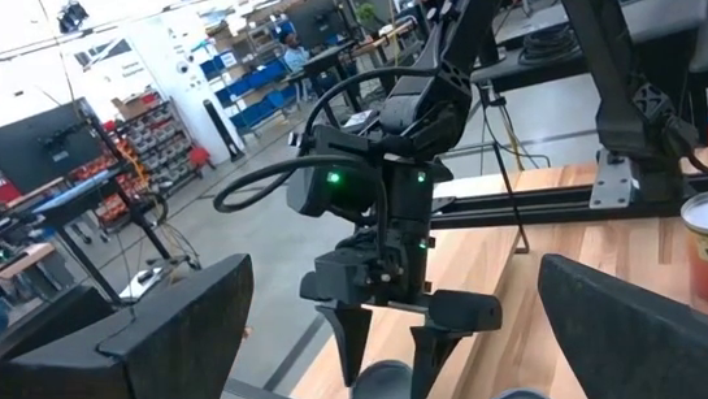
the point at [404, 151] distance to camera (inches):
13.8
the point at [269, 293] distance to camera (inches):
102.6
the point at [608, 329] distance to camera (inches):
3.2
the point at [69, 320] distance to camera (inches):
82.5
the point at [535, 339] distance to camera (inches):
18.6
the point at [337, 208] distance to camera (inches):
13.9
